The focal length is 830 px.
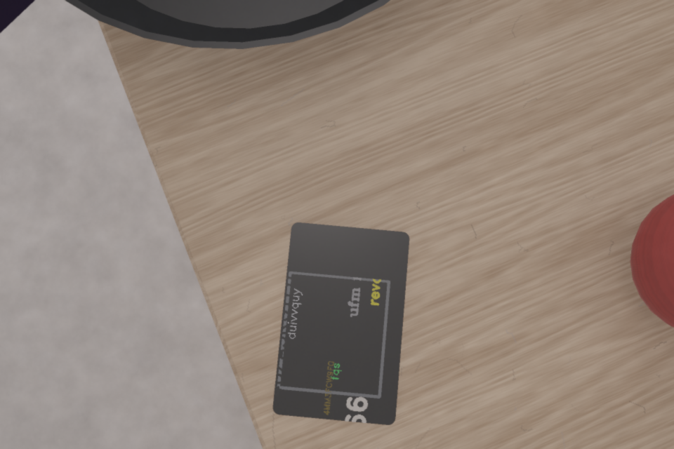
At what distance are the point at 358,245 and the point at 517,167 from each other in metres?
0.082

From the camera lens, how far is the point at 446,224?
1.243 ft

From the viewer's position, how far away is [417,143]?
0.386m

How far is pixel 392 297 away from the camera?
372 mm

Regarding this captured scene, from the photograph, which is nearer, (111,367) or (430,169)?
(430,169)

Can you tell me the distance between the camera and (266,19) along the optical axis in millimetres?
392

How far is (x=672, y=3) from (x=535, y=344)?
0.583ft

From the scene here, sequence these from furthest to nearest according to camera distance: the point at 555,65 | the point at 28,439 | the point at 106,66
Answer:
the point at 106,66 → the point at 28,439 → the point at 555,65

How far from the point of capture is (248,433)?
121.3cm

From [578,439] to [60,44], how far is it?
3.822 ft

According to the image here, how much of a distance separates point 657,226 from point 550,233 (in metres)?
0.053

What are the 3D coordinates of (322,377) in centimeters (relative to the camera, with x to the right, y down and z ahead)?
(-0.6, 6.7, 36.6)

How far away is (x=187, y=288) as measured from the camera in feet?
4.102

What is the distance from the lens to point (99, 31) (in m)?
1.323

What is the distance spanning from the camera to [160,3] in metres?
0.393

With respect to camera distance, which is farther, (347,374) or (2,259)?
(2,259)

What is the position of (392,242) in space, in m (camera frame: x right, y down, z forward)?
(0.025, 0.008, 0.376)
